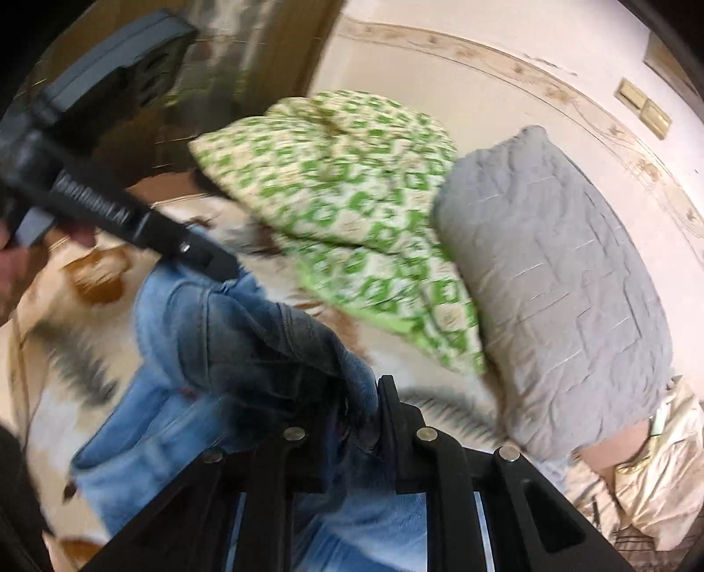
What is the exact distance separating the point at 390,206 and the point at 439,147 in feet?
0.65

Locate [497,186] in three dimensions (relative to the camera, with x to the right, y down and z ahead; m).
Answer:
(0.242, -0.211, 0.382)

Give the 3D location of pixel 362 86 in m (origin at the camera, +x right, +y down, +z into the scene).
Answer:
(0.024, -0.820, 0.740)

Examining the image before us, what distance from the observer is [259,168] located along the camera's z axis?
0.41 meters

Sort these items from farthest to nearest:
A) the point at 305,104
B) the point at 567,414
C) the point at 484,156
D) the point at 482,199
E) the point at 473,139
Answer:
1. the point at 473,139
2. the point at 305,104
3. the point at 484,156
4. the point at 482,199
5. the point at 567,414

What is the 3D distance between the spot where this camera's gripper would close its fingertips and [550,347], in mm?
308

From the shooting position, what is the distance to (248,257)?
38.5cm

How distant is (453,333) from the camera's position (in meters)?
0.39

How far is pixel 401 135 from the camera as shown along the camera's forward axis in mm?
441

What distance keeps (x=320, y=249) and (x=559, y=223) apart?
0.39 m

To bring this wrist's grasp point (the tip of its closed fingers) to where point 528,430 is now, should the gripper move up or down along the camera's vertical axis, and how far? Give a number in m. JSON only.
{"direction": "down", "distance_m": 0.131}

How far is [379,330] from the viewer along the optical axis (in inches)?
15.44

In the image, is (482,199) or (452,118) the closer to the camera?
(482,199)

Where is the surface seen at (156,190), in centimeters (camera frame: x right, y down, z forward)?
(-41.7, -25.1, 41.0)

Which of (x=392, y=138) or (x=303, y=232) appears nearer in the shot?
(x=303, y=232)

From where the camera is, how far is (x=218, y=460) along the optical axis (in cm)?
6.1

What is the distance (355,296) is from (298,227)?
133 millimetres

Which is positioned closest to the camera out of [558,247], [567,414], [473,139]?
[567,414]

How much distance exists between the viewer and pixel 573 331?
287mm

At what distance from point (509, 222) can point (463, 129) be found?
1.505 ft

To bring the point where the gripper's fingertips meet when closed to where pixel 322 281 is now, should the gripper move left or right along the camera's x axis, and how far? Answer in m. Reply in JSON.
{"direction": "left", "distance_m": 0.049}

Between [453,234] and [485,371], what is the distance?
0.751 ft

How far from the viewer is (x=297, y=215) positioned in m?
0.38

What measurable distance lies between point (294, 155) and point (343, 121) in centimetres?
14.2

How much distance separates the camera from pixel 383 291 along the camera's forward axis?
1.296 feet

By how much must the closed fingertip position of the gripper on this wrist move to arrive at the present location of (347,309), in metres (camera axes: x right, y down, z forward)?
(-0.013, -0.038, 0.259)

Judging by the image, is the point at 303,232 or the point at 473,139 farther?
the point at 473,139
